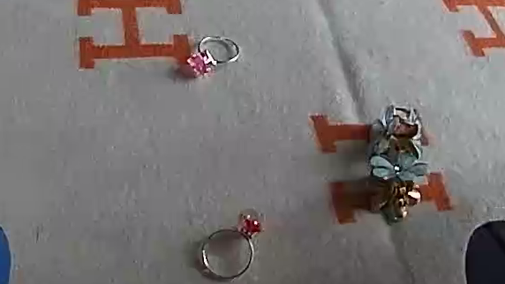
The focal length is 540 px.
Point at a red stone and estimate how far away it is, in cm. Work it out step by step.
Position in the image: (229, 251)
Endpoints: (200, 270), (258, 235)
Apparent size = sqrt((258 - 200)^2 + (270 - 235)^2) = 68 px
Physical size ≈ 2.2 cm
Distance = focal length * physical size / apparent size = 540 * 2.2 / 68 = 17.5 cm
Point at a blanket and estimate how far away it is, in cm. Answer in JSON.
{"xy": [324, 3], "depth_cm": 24.1}
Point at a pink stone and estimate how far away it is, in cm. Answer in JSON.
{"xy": [214, 56], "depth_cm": 21.6}
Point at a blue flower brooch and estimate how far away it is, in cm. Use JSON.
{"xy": [396, 163], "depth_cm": 18.1}
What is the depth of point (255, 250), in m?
0.168
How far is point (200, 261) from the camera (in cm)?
16.4
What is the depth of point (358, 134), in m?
0.199
